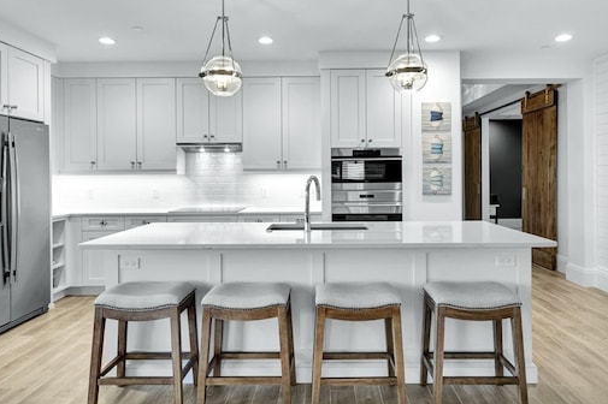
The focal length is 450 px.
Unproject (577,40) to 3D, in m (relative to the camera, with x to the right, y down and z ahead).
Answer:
(2.67, -1.58, 4.22)

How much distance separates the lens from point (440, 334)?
234 cm

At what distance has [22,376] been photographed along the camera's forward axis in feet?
9.87

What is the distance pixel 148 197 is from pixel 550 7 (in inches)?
187

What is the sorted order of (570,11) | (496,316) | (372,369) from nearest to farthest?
(496,316)
(372,369)
(570,11)

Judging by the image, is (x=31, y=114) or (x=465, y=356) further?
(x=31, y=114)

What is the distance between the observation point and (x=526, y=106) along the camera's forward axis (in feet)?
20.4

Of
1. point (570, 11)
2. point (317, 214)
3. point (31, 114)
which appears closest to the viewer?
point (570, 11)

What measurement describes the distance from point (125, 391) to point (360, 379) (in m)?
1.41

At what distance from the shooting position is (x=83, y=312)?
174 inches

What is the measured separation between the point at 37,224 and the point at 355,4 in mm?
3432

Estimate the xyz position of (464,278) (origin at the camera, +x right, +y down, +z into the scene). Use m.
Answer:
(0.98, 0.47, 2.74)

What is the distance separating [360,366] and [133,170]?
3695 mm

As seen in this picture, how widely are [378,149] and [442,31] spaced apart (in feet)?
4.38

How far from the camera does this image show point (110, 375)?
285cm

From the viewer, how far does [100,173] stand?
17.6 ft

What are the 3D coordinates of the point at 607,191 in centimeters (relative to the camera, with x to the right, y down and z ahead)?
(330, -11, 476)

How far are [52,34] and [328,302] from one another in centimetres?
367

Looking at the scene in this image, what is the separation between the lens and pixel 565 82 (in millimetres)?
5075

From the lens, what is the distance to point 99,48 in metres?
4.65

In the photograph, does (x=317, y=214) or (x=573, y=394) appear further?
(x=317, y=214)

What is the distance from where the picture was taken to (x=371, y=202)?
187 inches
